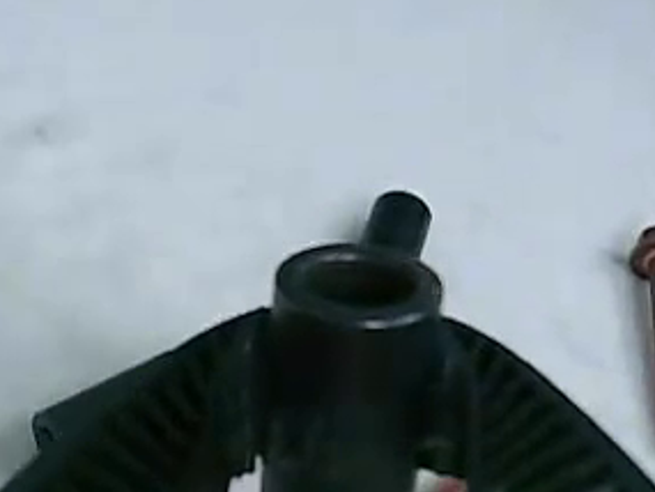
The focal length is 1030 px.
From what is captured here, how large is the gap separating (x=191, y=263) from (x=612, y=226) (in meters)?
0.138

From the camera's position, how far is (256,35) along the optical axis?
364 mm

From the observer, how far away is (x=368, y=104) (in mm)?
349

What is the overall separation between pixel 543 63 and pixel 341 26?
0.080m

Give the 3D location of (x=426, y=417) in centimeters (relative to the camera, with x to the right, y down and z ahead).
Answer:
(1.1, 2.0, 12.1)

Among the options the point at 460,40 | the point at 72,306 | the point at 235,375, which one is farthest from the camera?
the point at 460,40

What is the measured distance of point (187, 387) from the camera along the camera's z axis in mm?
111

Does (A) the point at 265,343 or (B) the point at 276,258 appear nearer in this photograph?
(A) the point at 265,343

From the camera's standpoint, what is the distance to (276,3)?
0.380 meters

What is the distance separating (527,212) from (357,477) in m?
0.220

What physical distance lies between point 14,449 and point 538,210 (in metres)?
0.175

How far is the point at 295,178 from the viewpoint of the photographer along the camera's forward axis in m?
0.317

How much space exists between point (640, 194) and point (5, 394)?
213mm

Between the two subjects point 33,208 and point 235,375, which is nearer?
point 235,375

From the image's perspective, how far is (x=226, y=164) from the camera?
1.032 ft

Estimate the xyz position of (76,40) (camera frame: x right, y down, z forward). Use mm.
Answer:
(-82, -67, 340)

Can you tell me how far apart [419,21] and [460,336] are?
28.6 centimetres

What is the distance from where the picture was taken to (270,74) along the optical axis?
34.9 cm

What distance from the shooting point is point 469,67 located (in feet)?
1.244

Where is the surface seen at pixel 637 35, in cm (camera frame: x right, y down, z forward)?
(12.9, -8.8, 42.3)

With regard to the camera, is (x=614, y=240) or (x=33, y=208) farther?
(x=614, y=240)

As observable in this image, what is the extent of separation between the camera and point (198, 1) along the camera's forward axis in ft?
1.215

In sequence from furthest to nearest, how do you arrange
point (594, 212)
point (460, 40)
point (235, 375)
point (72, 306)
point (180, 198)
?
point (460, 40) > point (594, 212) > point (180, 198) > point (72, 306) > point (235, 375)
